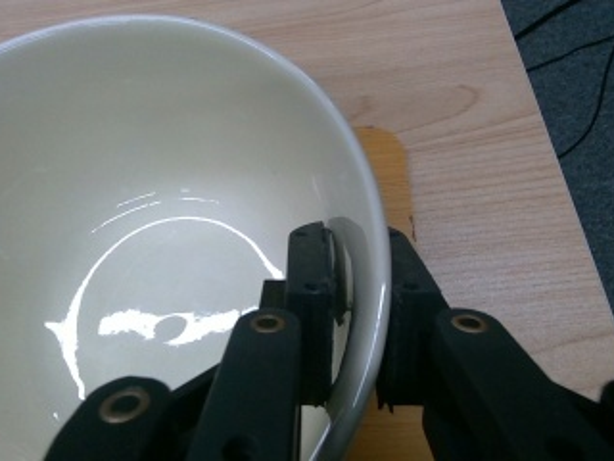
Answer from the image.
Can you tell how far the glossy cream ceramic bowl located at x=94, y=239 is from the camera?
4.9 in

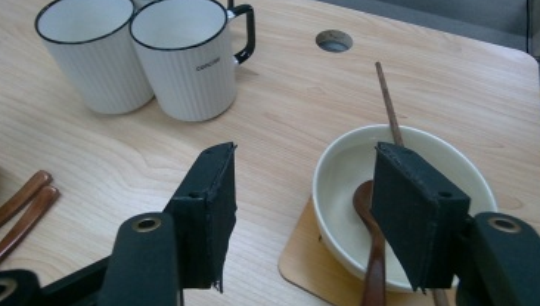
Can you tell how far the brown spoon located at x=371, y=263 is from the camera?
7.1 in

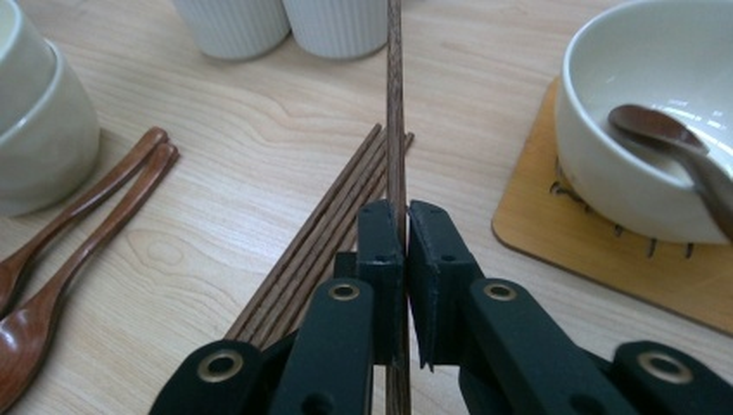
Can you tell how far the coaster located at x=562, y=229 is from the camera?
7.5 in

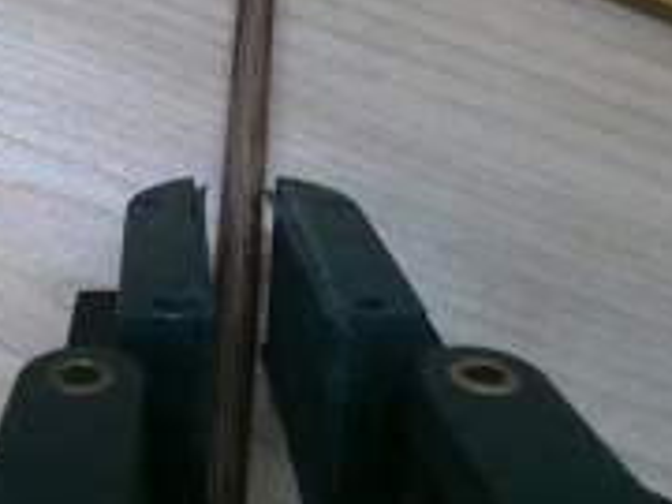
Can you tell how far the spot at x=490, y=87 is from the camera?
5.0 in

